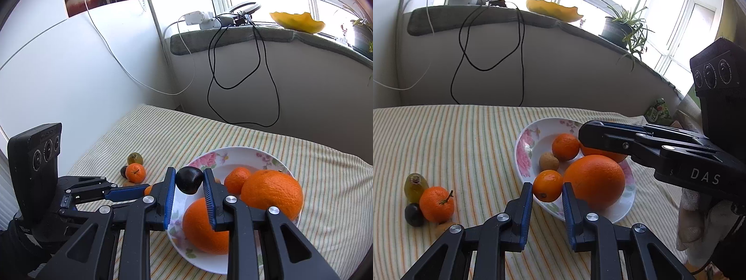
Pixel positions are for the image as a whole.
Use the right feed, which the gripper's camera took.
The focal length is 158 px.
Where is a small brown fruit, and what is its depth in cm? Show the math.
Position in the image: (549, 161)
Opposite edges: (538, 161), (558, 161)
Size in pixels = 558 - 538 = 20 px
Physical size: about 2.5 cm
Depth = focal length * physical size / size in pixels = 158 * 2.5 / 20 = 19.8 cm
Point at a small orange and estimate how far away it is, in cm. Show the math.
Position in the image: (547, 186)
Opposite edges: (544, 202), (550, 169)
Size in pixels = sqrt((550 - 544)^2 + (202 - 169)^2) = 34 px
Physical size: about 2.6 cm
Depth = focal length * physical size / size in pixels = 158 * 2.6 / 34 = 12.1 cm
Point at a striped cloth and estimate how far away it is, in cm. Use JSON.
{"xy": [448, 140], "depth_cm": 19.5}
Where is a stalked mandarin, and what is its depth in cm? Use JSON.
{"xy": [436, 203], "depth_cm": 11.1}
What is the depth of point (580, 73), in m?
0.51
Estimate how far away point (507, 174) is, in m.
0.19
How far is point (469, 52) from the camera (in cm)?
33.4
